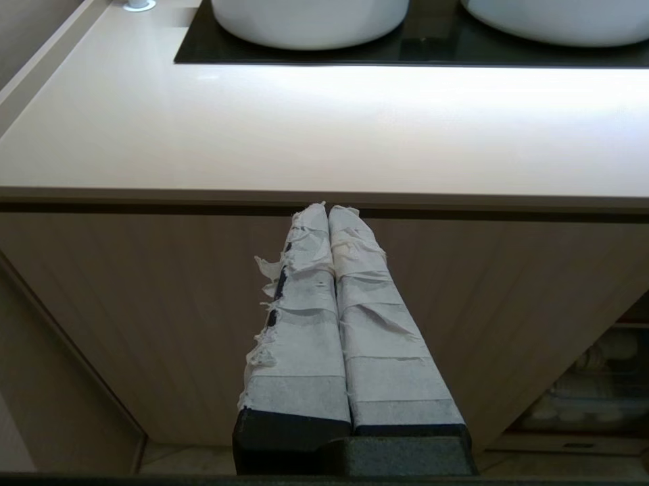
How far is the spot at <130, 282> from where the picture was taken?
55.4 centimetres

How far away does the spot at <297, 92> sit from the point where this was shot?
57.4 centimetres

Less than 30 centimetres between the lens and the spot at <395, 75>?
no

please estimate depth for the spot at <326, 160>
48.3 centimetres

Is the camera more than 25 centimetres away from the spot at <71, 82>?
yes

